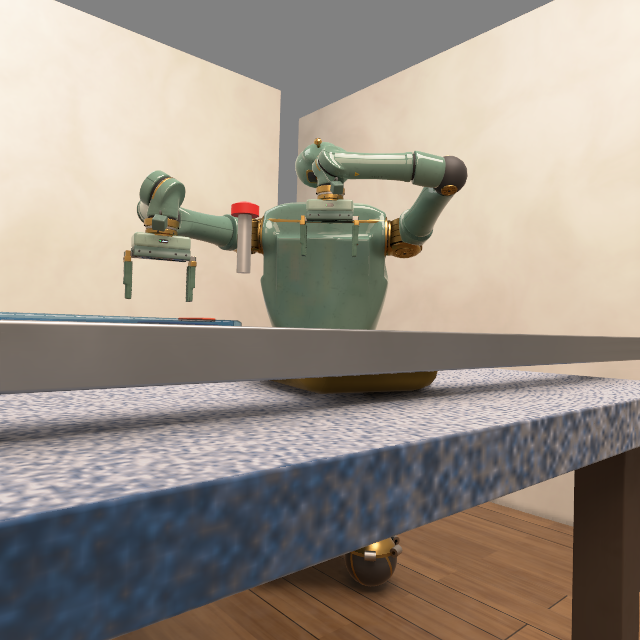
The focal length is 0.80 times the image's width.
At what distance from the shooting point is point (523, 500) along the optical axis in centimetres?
224.9

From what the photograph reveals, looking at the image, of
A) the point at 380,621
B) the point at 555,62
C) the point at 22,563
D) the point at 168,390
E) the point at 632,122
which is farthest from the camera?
the point at 555,62

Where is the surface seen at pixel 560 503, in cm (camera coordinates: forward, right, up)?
(212.9, 98.8, -75.4)

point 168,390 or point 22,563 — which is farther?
point 168,390

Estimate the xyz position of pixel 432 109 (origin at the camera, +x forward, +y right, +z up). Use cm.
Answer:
(268.5, 58.3, 109.1)

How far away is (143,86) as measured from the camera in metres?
2.573

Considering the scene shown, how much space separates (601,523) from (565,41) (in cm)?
226.3

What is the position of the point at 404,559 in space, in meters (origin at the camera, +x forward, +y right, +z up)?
(1.748, 0.285, -0.808)

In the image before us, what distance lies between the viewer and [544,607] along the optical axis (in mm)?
1464

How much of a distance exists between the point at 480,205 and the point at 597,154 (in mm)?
534

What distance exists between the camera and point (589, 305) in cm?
206.8

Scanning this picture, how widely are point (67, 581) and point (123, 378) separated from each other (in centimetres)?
11.0

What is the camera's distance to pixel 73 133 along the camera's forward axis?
7.746 feet

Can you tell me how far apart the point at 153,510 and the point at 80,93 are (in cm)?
269.5

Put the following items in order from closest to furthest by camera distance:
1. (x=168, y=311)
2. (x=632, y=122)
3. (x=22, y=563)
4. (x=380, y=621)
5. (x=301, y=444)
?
(x=22, y=563)
(x=301, y=444)
(x=380, y=621)
(x=632, y=122)
(x=168, y=311)

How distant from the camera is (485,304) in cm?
241.8

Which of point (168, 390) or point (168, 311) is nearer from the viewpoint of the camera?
point (168, 390)

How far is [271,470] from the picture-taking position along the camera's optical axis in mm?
182

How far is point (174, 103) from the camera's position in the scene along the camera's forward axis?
268.0cm

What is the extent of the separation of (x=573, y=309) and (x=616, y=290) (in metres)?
0.175

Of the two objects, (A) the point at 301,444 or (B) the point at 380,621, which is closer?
(A) the point at 301,444

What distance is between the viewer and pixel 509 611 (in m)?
1.438

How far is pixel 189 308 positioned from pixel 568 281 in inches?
71.65
